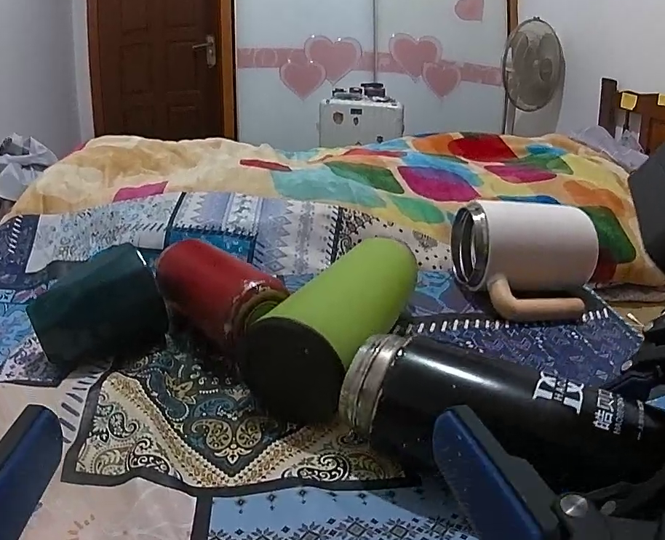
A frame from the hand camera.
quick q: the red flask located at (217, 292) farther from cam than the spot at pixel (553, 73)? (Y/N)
N.

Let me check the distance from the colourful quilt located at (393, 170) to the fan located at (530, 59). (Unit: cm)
Somewhere around 127.6 centimetres.

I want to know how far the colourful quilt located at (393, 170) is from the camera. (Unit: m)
Roughly 0.890 metres from the viewpoint.

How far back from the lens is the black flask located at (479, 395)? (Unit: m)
Roughly 0.178 metres from the viewpoint.

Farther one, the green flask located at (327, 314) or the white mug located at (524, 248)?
The more distant is the white mug.

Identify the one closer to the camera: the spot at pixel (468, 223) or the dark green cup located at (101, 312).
The dark green cup located at (101, 312) is nearer the lens.

